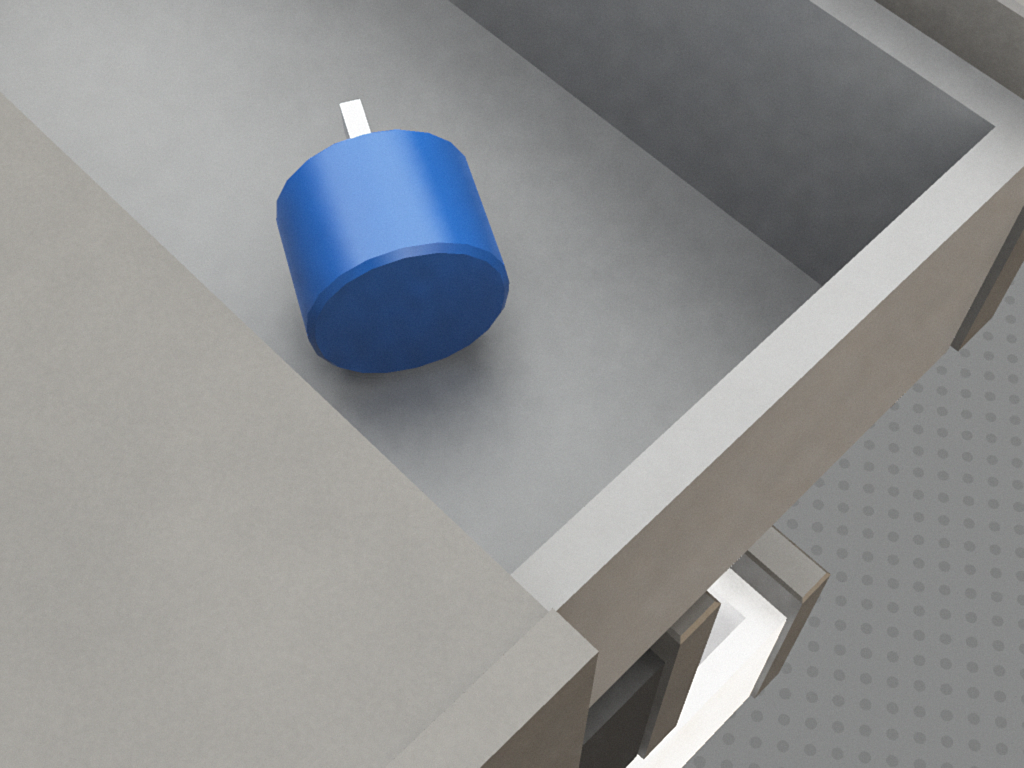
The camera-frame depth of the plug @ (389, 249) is 10 inches.
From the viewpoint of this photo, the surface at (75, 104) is 13 inches away.
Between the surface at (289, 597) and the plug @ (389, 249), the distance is 4 inches.
